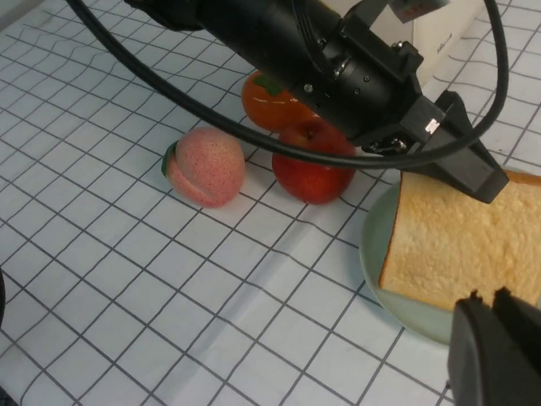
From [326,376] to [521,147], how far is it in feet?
0.955

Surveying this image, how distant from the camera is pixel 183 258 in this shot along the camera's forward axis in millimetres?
493

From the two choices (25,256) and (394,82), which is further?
(25,256)

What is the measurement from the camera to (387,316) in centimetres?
41.0

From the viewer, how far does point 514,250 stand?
0.358 m

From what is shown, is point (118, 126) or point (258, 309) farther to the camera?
point (118, 126)

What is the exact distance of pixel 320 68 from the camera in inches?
11.59

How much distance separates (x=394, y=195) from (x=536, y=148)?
149 mm

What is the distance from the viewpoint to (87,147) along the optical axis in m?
0.636

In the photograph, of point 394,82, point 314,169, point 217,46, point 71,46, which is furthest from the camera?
point 71,46

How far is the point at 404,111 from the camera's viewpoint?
0.282m

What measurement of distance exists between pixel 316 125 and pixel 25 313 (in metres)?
0.327

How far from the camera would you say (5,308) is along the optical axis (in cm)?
50.2

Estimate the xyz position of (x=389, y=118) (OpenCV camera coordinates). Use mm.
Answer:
(69, -49, 293)

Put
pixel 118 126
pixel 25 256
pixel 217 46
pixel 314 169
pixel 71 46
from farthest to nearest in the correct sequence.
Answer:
pixel 71 46, pixel 217 46, pixel 118 126, pixel 25 256, pixel 314 169

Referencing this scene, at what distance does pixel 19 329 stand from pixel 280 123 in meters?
0.323

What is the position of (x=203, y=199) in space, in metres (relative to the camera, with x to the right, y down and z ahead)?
(-0.065, -0.003, 0.494)

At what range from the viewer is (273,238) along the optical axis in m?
0.485

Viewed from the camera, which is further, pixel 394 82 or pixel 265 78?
pixel 265 78

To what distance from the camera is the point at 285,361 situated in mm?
404

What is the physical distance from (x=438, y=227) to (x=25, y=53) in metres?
0.727

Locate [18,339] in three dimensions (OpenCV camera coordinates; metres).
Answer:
(-0.230, 0.125, 0.475)

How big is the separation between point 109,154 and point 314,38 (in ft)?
1.291
